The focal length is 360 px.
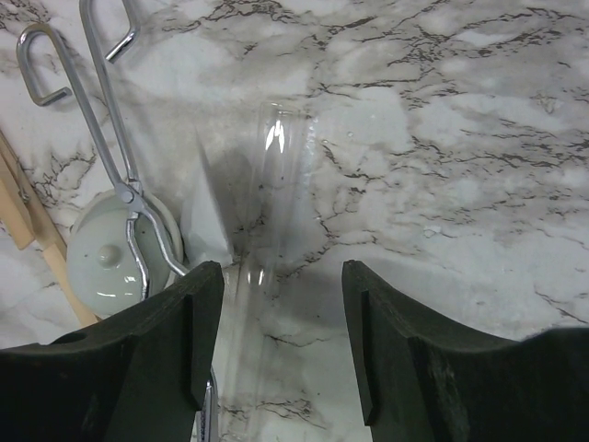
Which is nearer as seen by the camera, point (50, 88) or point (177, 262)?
point (177, 262)

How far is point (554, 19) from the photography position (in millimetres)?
141

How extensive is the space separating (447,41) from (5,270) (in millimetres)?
276

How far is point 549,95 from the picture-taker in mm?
144

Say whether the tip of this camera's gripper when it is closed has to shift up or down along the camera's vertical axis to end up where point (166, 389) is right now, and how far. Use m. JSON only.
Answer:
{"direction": "down", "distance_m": 0.021}

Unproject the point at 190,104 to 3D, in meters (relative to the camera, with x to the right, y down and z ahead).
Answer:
(-0.054, -0.060, 0.182)

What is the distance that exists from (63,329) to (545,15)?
29.1cm

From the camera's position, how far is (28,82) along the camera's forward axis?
0.201 meters

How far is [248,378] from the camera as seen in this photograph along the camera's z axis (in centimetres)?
19.0

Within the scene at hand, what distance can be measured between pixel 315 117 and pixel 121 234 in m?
0.106

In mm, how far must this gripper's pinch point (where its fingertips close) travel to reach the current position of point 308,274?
30

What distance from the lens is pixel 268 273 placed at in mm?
181

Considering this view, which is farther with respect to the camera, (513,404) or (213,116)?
(213,116)

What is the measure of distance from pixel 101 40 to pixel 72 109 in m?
0.041

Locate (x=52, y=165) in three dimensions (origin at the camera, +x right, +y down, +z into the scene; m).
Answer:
(-0.140, -0.033, 0.206)

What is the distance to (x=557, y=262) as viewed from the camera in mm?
150

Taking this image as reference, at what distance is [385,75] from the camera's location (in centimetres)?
15.9

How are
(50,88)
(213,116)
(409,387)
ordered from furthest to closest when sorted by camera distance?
(50,88), (213,116), (409,387)

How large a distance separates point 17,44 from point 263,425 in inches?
9.87

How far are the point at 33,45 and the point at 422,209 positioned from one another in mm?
227

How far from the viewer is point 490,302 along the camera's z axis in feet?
0.519

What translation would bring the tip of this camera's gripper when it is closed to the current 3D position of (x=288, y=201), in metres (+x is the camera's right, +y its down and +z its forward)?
(0.002, -0.030, 0.026)

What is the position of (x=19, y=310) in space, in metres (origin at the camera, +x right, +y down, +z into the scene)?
(-0.173, 0.055, 0.223)

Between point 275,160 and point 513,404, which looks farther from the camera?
point 275,160

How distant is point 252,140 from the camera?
0.577ft

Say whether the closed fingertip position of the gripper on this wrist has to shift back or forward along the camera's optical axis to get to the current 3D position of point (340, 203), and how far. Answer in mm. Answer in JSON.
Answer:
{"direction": "forward", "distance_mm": 20}

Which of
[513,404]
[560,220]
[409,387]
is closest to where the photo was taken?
[513,404]
